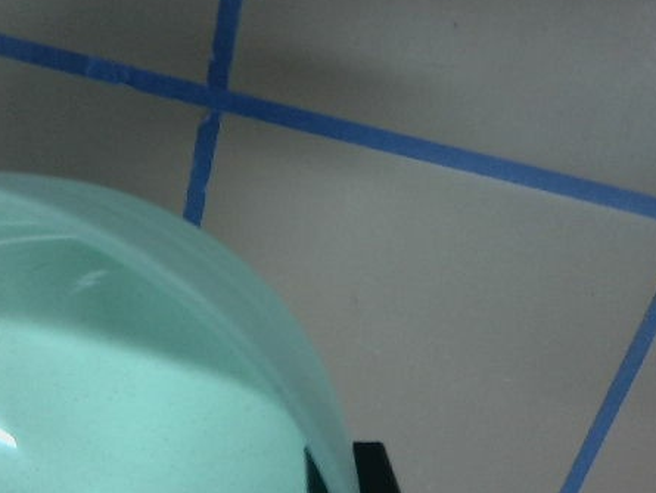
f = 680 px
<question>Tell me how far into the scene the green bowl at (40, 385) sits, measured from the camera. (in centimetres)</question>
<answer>17.8 cm</answer>
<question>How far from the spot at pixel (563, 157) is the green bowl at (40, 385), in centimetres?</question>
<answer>24.6 cm</answer>
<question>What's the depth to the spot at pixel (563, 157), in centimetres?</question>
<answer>32.1 cm</answer>
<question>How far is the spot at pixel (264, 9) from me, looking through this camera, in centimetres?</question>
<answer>29.8 cm</answer>
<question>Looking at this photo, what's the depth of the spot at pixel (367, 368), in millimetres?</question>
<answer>367 mm</answer>
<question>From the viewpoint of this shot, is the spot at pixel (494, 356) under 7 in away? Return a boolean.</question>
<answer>false</answer>
